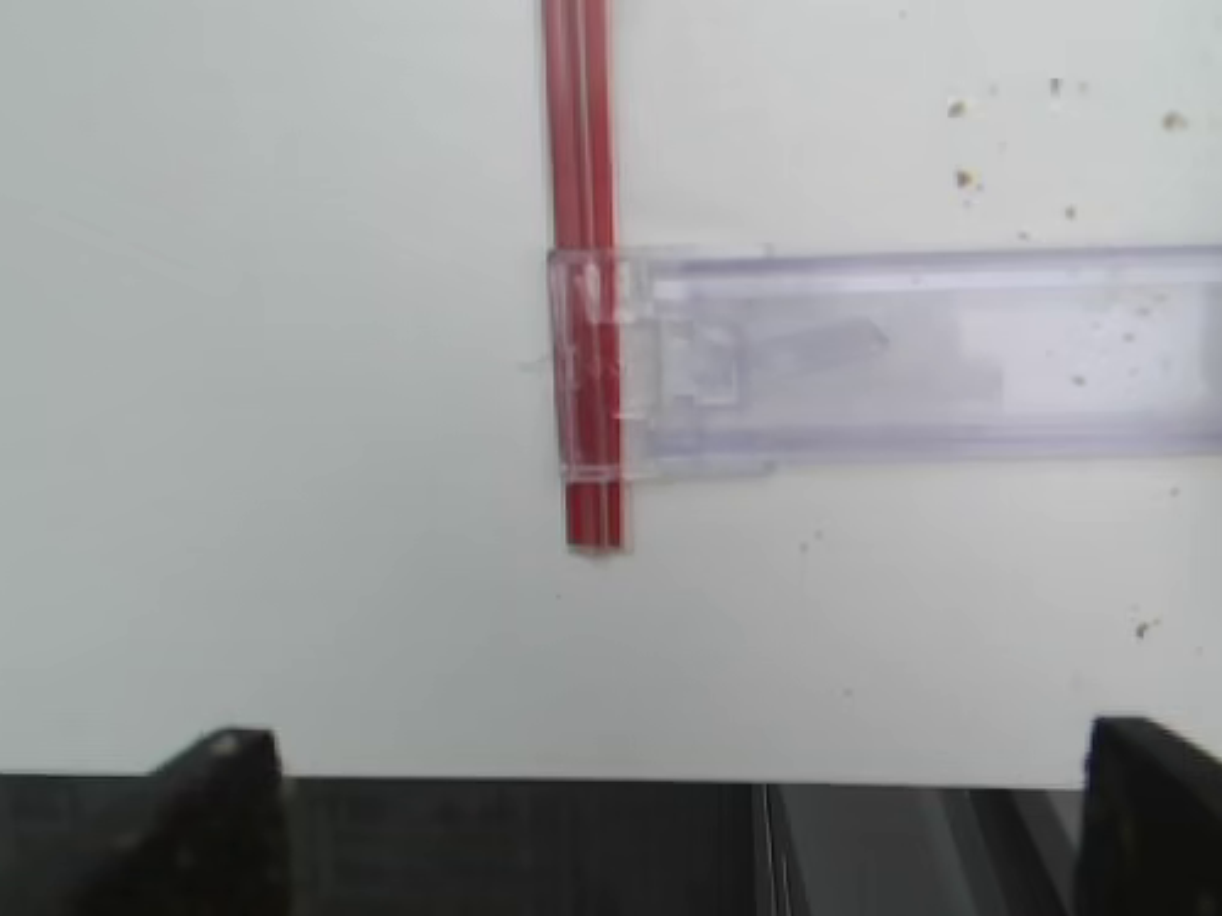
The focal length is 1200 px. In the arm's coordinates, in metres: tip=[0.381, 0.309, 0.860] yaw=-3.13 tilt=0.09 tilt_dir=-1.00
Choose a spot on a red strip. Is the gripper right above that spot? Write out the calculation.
Red strip: pixel (581, 273)
Going straight down, the gripper lands at: (701, 523)
Gap right in the image ≈ -0.019 m
Gap up in the image ≈ 0.044 m
Image right, in the arm's axes = (cos(yaw), sin(yaw)) = (cos(-3.13), sin(-3.13)) = (-1.000, -0.012)
Image up, in the arm's axes = (-sin(yaw), cos(yaw)) = (0.012, -1.000)
Move = gap right × image right + gap up × image up = -0.019 × (-1.000, -0.012) + 0.044 × (0.012, -1.000) = (0.020, -0.044) m
Goal = tip + move = (0.381, 0.309) + (0.020, -0.044) = (0.401, 0.265) m
Distance to move = √(0.020² + (-0.044)²) = 0.048 m
Lined up (within 0.02 m)? 0.048 ≥ 0.02, so no
